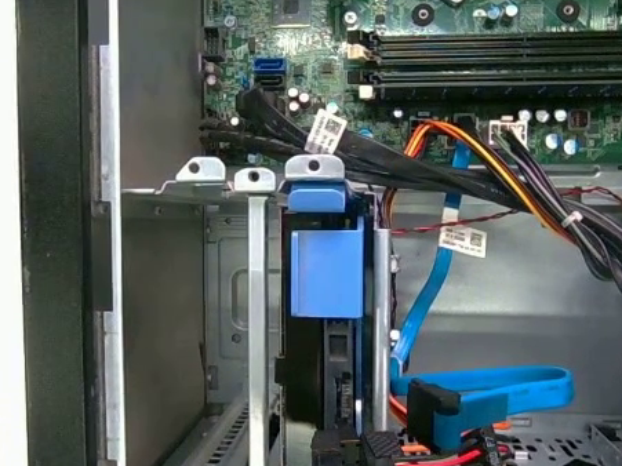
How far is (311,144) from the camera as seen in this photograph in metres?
0.23

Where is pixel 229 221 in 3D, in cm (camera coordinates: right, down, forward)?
(-4.7, -0.7, 32.0)

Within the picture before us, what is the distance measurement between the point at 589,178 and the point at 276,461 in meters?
0.23

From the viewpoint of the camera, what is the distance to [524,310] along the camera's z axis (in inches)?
12.19

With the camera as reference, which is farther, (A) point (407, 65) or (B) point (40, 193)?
(A) point (407, 65)

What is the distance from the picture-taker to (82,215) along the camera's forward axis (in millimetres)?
153

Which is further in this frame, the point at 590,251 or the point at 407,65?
the point at 407,65

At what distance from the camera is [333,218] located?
164mm

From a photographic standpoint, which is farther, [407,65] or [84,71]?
[407,65]

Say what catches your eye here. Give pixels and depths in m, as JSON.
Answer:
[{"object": "disk", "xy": [323, 323], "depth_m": 0.167}]

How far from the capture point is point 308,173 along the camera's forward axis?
160mm

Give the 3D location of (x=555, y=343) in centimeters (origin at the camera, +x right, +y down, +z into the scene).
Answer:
(14.0, 6.4, 30.8)

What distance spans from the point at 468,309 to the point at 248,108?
0.547ft

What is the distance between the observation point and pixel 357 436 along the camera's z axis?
16.4 centimetres

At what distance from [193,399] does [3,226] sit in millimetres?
171

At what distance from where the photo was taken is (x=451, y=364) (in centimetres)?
31.5

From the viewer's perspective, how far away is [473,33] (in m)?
0.29

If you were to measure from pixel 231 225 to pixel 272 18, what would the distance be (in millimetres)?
118
